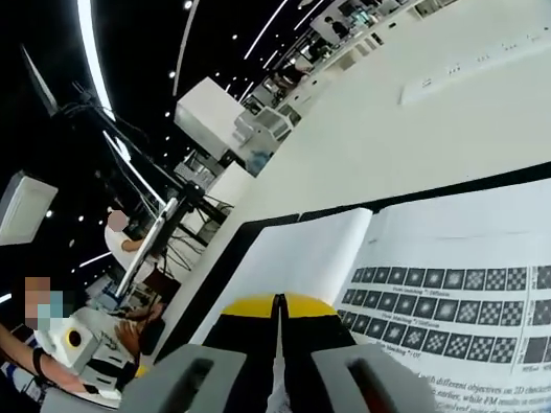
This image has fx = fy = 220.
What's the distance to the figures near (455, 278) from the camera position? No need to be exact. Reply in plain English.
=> The figures near (455, 278) has a depth from the camera of 6cm.
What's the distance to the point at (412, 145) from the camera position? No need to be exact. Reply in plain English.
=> The point at (412, 145) has a depth from the camera of 15cm.
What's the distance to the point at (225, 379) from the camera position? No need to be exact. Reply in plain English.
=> The point at (225, 379) has a depth from the camera of 5cm.
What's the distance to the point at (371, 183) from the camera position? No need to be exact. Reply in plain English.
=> The point at (371, 183) has a depth from the camera of 16cm.
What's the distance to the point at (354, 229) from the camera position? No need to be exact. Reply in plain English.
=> The point at (354, 229) has a depth from the camera of 13cm.
